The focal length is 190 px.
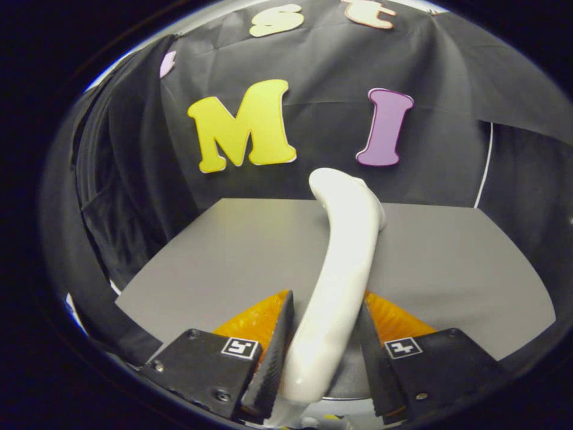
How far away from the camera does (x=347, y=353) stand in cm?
9.4

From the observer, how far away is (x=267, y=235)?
25.0 cm

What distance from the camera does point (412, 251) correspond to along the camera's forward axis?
0.579 ft

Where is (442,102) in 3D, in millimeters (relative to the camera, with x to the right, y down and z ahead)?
(455, -423, 341)

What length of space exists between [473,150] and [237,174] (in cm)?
79.0

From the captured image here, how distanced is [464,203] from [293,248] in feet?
2.209

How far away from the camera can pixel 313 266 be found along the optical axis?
0.187 m

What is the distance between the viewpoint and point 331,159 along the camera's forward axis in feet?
1.916

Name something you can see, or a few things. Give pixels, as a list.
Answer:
- white garment steamer (341, 269)

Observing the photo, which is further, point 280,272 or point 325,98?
point 325,98

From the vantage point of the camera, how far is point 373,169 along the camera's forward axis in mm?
588

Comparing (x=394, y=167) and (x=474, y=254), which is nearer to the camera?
(x=474, y=254)

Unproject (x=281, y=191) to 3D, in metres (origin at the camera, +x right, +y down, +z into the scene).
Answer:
(-0.019, -0.090, 0.644)

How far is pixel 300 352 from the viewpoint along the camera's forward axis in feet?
0.271

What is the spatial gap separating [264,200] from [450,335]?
1.148ft

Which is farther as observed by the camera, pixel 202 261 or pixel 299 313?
pixel 202 261

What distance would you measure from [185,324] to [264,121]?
57.0cm

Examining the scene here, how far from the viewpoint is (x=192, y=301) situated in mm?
156
